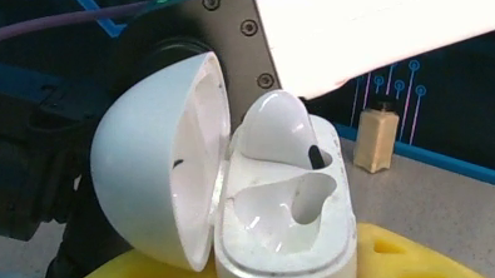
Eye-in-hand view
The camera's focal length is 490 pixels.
Width across the small tan bottle, please. Roughly is fine.

about 52 millimeters

What is the true length of the small tan bottle, not its size in pixels? Roughly is fine.

about 93 millimeters

Say how far the small tan bottle at pixel (375, 137) is from the white charging case at pixel (287, 246). Roughly is fine.

about 618 millimeters

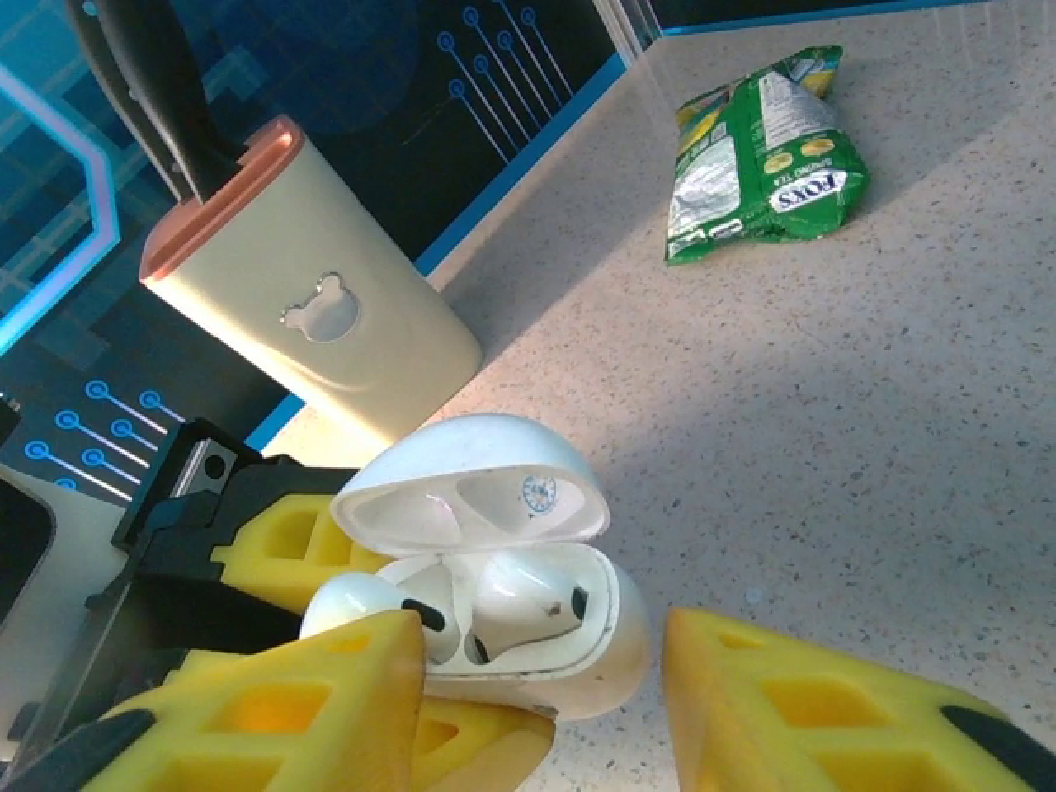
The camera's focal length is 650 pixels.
Width across the green snack packet, please. Roughly is fine.

about 120 millimeters

Say how far the cream knife block at pixel (306, 315) is from the white charging case at pixel (570, 634). Roughly is fine.

about 368 millimeters

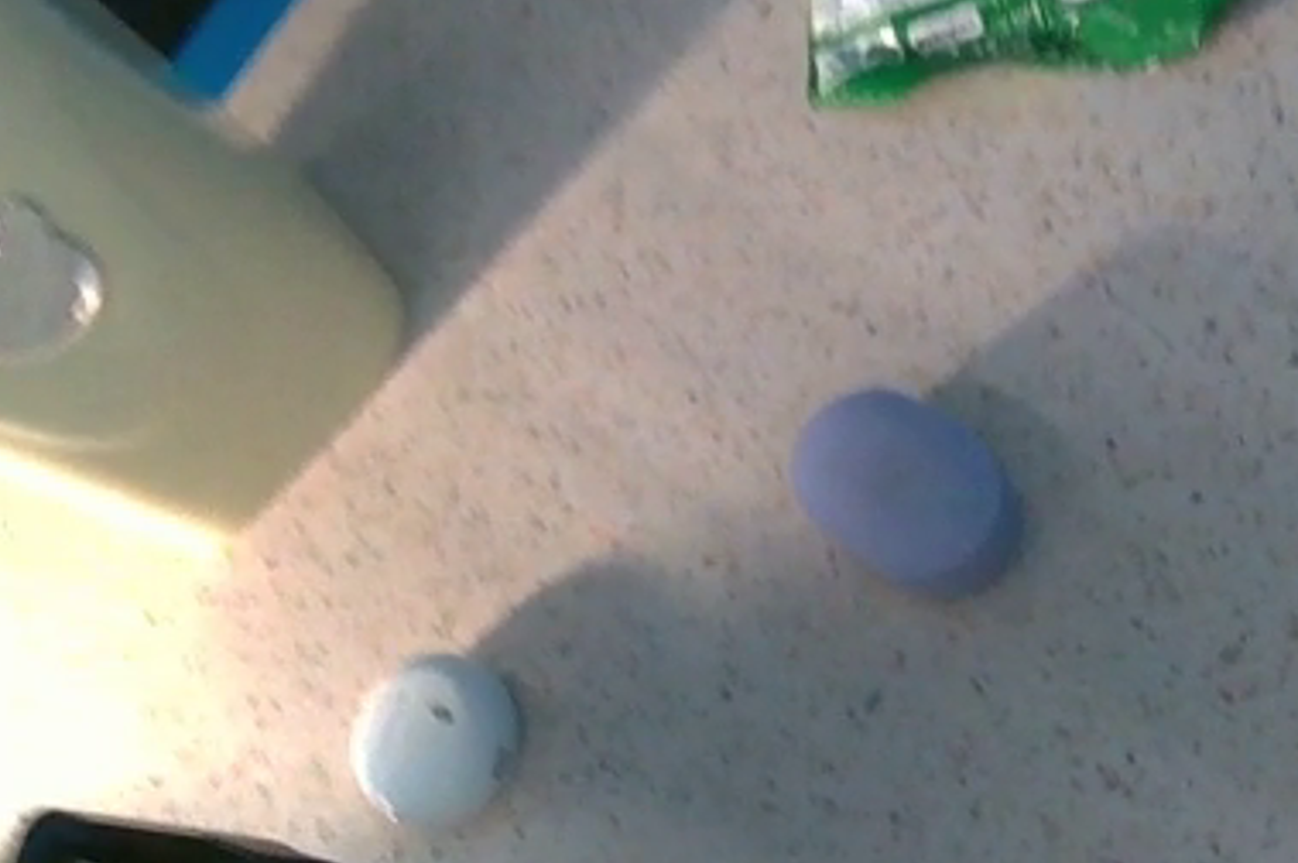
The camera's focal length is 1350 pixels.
Width across the white case at pixel (436, 738), please. Roughly is fine.

about 49 millimeters

Say how far the purple case at pixel (905, 491) is from the white case at pixel (436, 738). Roughly is fine.

about 145 millimeters

